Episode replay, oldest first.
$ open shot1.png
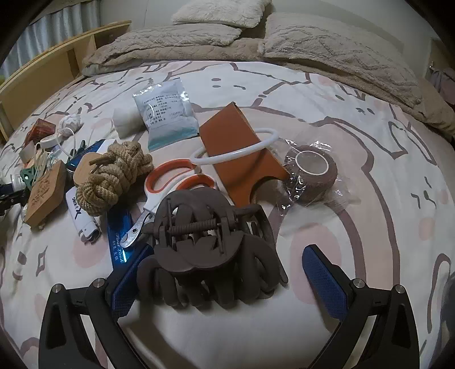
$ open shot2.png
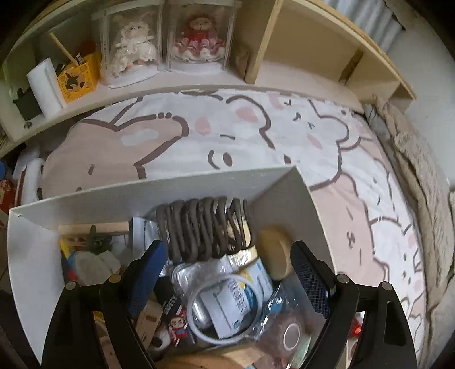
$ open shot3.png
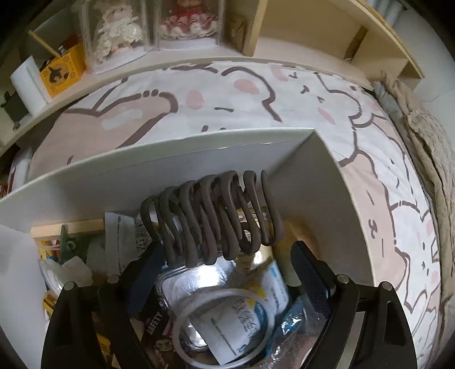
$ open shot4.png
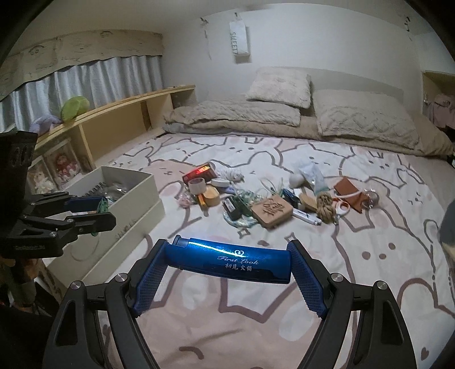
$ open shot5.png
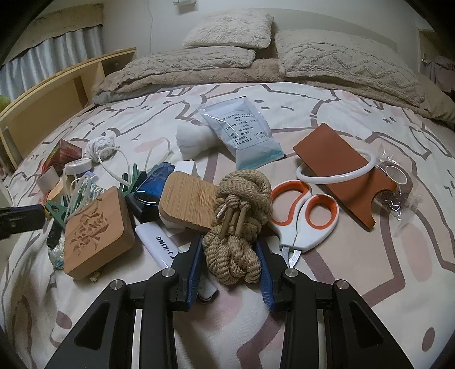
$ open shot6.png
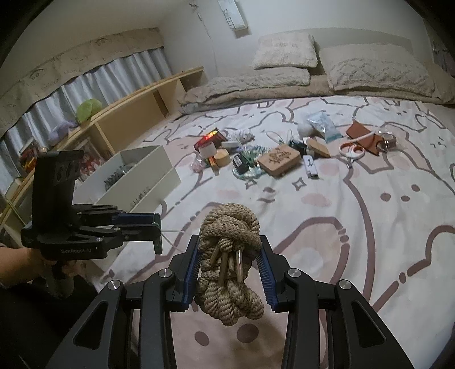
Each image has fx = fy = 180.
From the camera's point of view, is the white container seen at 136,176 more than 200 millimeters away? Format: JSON {"answer": true}
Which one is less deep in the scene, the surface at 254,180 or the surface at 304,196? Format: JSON {"answer": "surface at 304,196"}
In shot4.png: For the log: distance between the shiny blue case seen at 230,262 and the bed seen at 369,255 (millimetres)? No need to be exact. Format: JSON {"answer_mm": 304}
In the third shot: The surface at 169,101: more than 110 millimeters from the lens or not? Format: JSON {"answer": true}
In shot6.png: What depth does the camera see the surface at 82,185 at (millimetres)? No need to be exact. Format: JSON {"answer_mm": 411}
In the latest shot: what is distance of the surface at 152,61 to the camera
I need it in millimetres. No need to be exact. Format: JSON {"answer_mm": 1066}
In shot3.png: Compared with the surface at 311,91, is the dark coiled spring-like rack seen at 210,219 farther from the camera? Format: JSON {"answer": false}
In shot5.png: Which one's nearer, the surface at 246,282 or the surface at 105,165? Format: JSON {"answer": "surface at 246,282"}
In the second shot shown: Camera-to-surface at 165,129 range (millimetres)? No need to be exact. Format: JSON {"answer_mm": 270}
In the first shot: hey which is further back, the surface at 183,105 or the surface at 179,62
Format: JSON {"answer": "surface at 179,62"}
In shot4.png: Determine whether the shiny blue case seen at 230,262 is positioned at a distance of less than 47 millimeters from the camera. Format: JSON {"answer": false}
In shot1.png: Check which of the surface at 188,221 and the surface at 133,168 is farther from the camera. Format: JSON {"answer": "surface at 133,168"}
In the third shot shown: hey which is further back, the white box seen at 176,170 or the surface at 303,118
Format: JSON {"answer": "surface at 303,118"}
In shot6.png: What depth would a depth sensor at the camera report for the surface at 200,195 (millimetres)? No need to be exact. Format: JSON {"answer_mm": 370}
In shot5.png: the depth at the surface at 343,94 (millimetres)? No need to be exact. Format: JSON {"answer_mm": 351}
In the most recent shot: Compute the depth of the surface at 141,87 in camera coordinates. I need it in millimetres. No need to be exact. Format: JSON {"answer_mm": 1070}
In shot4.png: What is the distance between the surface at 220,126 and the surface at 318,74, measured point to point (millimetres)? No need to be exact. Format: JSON {"answer_mm": 806}
